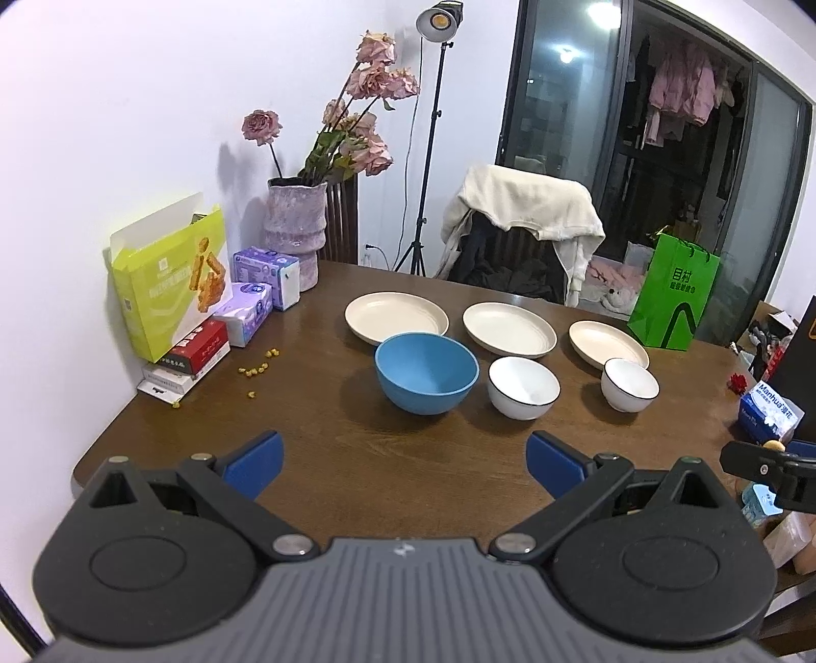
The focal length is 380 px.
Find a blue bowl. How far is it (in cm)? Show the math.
Position in the image: (426, 373)
Endpoints: (376, 374), (479, 374)
Apparent size = 479 − 376 = 103 px
Real size ≈ 15.4 cm
Depth = focal length × real size ÷ apparent size = 380 × 15.4 ÷ 103 = 56.8 cm
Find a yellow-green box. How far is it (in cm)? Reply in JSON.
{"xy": [169, 283], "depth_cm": 48.3}
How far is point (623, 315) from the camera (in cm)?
284.4
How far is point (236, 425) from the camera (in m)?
0.501
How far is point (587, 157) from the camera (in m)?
1.996
